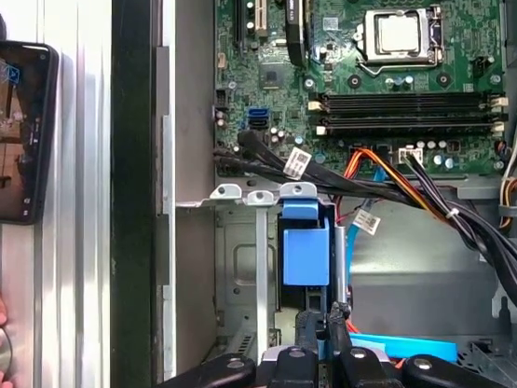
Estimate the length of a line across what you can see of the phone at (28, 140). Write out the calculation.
Real span: about 16.5 cm
Edge pixels: (28, 43), (28, 224)
Apparent span = 224 - 43 = 181 px
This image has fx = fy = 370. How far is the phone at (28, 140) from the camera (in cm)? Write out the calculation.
Distance from the camera = focal length * real span / apparent span = 370 * 16.5 / 181 = 33.7 cm
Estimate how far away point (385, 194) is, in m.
0.253
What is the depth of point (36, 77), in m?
0.332
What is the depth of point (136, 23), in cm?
16.1
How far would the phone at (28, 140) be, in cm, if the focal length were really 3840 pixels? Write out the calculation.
Distance from the camera = focal length * real span / apparent span = 3840 * 16.5 / 181 = 350.1 cm
